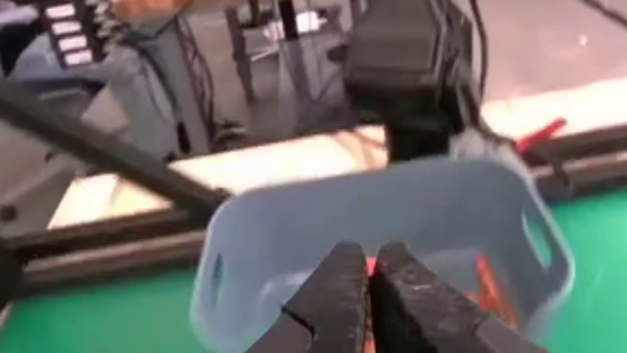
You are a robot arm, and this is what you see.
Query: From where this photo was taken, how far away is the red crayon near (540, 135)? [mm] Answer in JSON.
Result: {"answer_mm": 515}
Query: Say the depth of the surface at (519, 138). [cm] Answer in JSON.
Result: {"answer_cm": 53.5}
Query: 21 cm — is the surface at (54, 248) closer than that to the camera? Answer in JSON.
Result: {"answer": false}
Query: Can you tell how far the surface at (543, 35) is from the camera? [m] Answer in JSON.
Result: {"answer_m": 2.666}
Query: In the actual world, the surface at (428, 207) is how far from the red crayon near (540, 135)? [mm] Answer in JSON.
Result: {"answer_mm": 178}
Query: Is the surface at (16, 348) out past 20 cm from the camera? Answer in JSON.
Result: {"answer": true}
